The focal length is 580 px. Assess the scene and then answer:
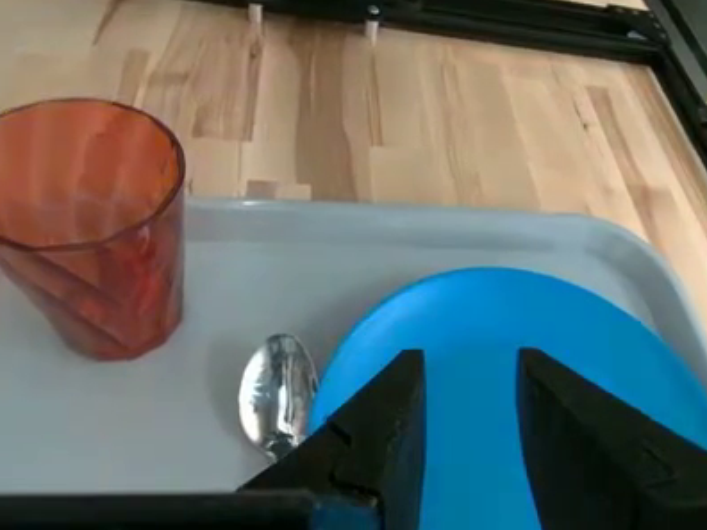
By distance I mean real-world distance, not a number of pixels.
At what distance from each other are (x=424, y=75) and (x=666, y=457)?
0.499 metres

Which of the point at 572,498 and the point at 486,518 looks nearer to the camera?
the point at 572,498

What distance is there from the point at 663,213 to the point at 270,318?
0.329 metres

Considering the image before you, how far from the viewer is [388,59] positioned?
1.732 ft

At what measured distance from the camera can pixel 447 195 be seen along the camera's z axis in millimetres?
434

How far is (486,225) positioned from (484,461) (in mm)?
161

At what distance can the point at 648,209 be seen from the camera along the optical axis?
17.83 inches

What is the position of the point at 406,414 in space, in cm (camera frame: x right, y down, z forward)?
(0.7, 2.0, 7.5)

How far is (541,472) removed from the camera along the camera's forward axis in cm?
8.6

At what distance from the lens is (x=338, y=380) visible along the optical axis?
31.2cm

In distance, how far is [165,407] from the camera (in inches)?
12.35

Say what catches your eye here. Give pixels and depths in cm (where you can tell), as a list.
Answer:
- plate [557, 352]
- cup [68, 218]: 30.1 cm

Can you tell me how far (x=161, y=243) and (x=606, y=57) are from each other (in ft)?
1.697

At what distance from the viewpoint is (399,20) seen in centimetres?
55.6

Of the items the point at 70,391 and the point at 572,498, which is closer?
the point at 572,498

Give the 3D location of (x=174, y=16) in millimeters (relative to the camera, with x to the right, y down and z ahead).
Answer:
(-153, -214, 522)

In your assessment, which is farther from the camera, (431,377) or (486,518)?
(431,377)

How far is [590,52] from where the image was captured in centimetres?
57.8
